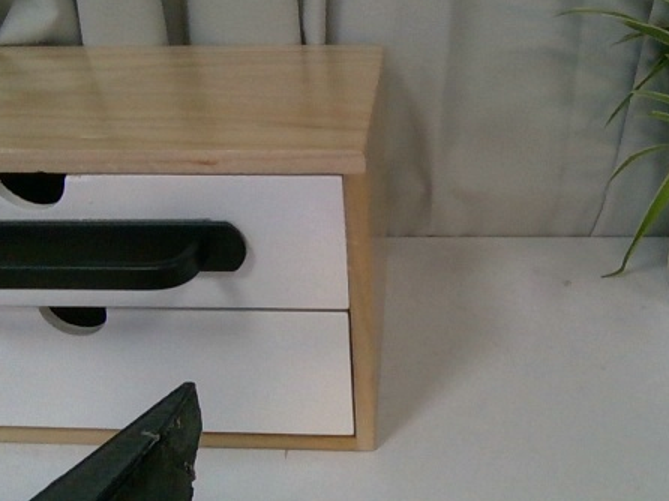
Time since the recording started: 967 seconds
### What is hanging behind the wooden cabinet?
A pale grey curtain hangs behind the wooden cabinet.

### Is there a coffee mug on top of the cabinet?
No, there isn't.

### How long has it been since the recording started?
967 seconds

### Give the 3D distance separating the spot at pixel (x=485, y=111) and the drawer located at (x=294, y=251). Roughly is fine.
approximately 32 centimeters

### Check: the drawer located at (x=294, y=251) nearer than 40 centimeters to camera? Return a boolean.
true

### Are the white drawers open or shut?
The white drawers are shut.

